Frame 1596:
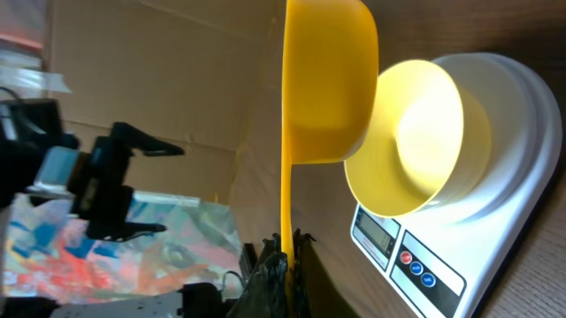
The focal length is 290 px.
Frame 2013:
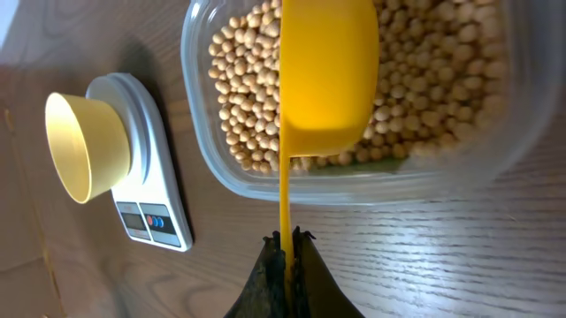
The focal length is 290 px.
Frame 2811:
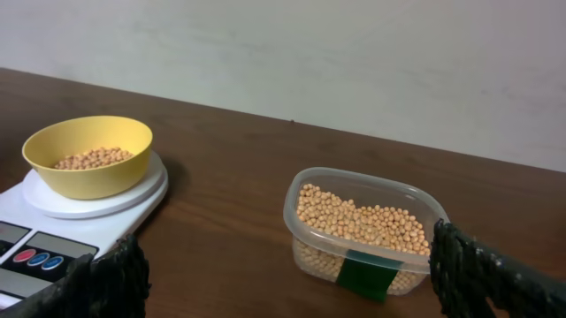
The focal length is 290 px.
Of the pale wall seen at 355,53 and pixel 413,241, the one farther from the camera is the pale wall seen at 355,53.
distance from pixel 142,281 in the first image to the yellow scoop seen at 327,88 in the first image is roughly 119.5 cm
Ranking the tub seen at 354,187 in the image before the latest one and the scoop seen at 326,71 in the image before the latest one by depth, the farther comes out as the tub.
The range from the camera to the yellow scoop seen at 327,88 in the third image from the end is 9.6 cm.
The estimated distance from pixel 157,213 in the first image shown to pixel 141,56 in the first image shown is 52.9 cm.
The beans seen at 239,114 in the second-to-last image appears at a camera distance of 17.1 cm.
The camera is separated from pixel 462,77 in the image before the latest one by 11.2 cm.
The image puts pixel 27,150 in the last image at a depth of 28.0 cm.
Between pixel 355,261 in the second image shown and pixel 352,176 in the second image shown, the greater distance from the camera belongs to pixel 355,261 in the second image shown.
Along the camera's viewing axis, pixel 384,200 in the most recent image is 32.8 cm out.
